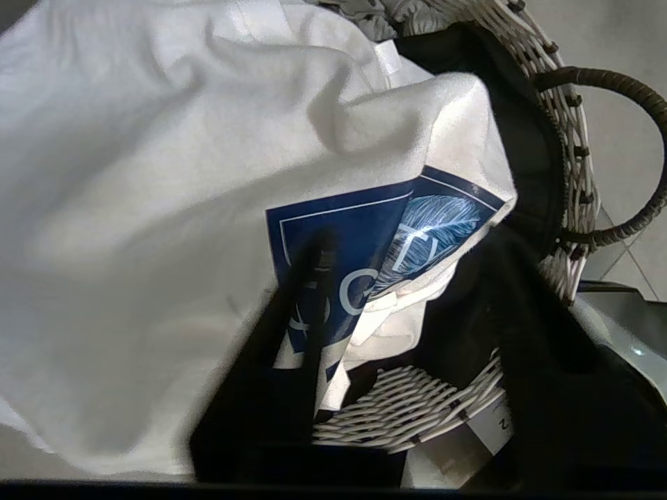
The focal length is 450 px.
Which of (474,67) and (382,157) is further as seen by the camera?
(474,67)

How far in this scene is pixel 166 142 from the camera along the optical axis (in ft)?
0.597

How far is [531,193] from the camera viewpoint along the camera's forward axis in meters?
0.347

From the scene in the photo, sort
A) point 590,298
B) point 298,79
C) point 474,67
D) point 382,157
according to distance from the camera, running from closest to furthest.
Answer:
point 382,157
point 298,79
point 474,67
point 590,298

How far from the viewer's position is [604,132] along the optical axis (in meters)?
0.734

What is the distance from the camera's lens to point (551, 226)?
0.349 metres

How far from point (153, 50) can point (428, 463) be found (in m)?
0.430

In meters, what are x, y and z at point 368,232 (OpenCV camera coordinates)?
(0.011, -0.005, 0.144)

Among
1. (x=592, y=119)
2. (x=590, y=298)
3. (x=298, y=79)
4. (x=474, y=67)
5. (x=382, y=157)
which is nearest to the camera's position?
(x=382, y=157)

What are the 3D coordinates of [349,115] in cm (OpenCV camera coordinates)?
(0.5, -4.6, 15.7)

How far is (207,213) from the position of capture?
0.563 ft

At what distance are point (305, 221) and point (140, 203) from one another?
7.3 cm

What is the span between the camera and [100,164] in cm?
18.6

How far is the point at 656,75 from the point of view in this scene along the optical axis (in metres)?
0.747

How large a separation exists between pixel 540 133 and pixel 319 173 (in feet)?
0.815

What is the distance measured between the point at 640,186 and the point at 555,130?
59.1 cm

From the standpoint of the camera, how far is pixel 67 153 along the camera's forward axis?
0.197 m

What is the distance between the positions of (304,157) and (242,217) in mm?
30

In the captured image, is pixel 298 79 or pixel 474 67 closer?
pixel 298 79

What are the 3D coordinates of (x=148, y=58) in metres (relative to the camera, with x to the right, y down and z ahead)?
(-0.079, -0.082, 0.201)

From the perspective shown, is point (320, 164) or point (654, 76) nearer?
point (320, 164)

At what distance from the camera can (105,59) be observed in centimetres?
20.6

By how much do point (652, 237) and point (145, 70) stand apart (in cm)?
91.8
